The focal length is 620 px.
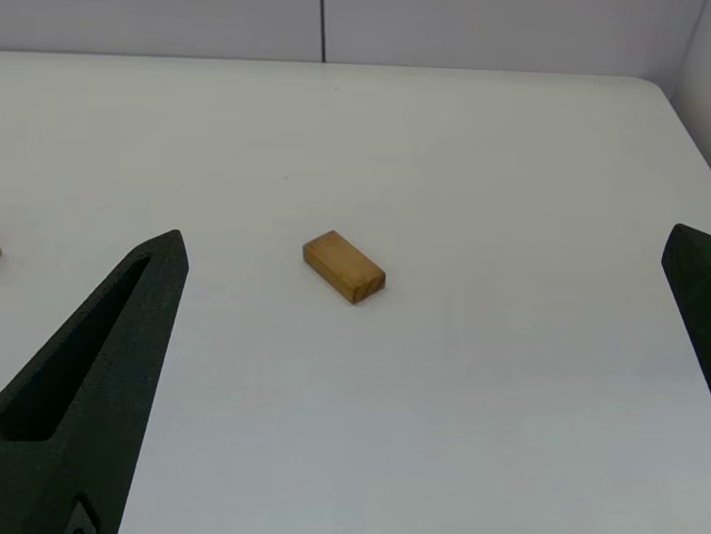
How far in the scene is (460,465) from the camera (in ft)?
1.083

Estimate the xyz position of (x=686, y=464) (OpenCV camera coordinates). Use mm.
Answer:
(180, 107, 329)

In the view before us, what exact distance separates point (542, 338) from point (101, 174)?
399 mm

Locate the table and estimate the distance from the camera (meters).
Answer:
(518,164), 0.565 meters

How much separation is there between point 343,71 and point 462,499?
1.744ft

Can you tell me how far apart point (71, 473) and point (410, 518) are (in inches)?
10.24

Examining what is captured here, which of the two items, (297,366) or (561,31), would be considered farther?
(561,31)

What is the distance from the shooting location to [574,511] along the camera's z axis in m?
0.310

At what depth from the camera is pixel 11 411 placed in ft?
0.266

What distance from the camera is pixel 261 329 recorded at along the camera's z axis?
40.7 cm

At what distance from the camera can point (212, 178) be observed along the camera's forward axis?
0.547 m

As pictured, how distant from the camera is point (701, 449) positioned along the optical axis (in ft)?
1.104

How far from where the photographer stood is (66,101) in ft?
2.157

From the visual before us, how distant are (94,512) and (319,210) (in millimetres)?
435

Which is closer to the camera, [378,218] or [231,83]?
[378,218]

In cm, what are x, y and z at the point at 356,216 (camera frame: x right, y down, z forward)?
(0.1, -4.1, 50.2)

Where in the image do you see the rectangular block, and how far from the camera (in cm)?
(343,266), 42.5 cm

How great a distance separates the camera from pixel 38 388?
3.37 inches

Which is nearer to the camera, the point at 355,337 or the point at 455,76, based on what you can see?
the point at 355,337
